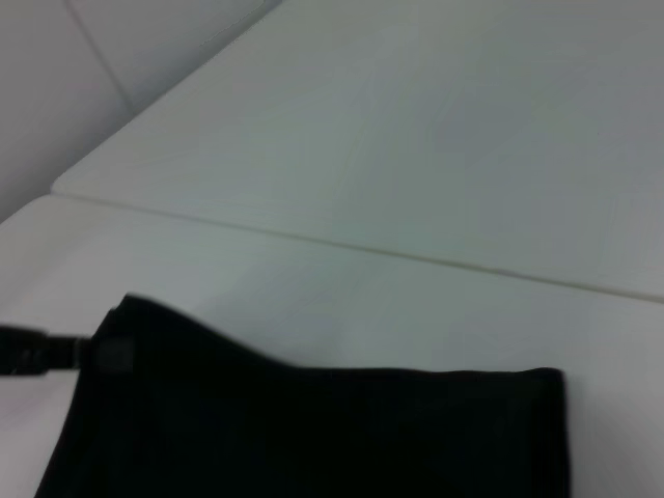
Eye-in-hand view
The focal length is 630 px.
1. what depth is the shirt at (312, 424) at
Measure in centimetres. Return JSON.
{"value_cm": 34.1}
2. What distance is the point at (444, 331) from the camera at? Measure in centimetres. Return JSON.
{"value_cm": 37.1}
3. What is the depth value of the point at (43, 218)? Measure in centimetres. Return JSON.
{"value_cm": 69.3}
